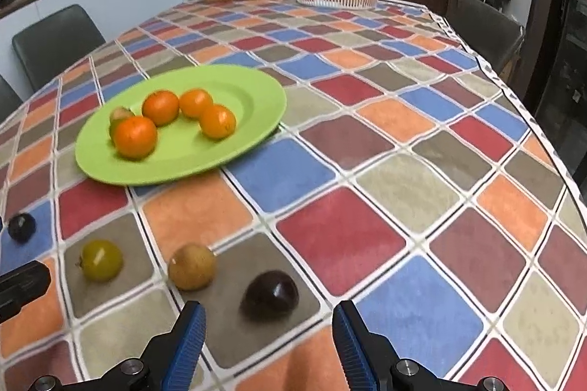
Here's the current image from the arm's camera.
1. Suppose you skip the large orange at (134, 135) except when it is farther from the camera than the dark purple fruit at (271, 296). Do you skip the large orange at (134, 135)?
No.
2. Viewing this photo upside down, on which side of the large orange at (134, 135) does the dark purple fruit at (271, 296) appear: left or right?
Left.
3. Counting items across the picture from one side, which side, left or right, should you count from for the dark purple fruit at (271, 296) to be counted after the large orange at (134, 135)?
Left.
4. Cropping away the upper part of the picture bit by bit, which of the large orange at (134, 135) or the dark purple fruit at (271, 296) is the last to remain?
The dark purple fruit.
